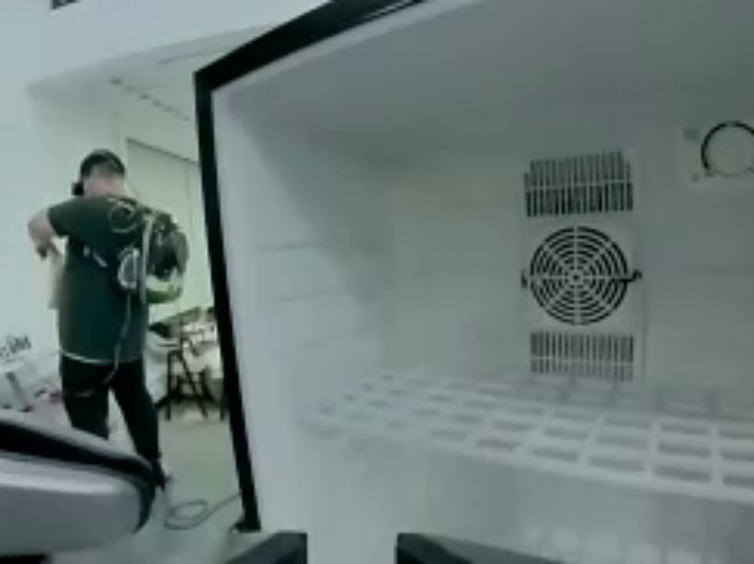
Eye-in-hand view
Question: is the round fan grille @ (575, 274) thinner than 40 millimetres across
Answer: No

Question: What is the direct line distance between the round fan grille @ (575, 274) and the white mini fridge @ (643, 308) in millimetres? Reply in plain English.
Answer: roughly 61 millimetres

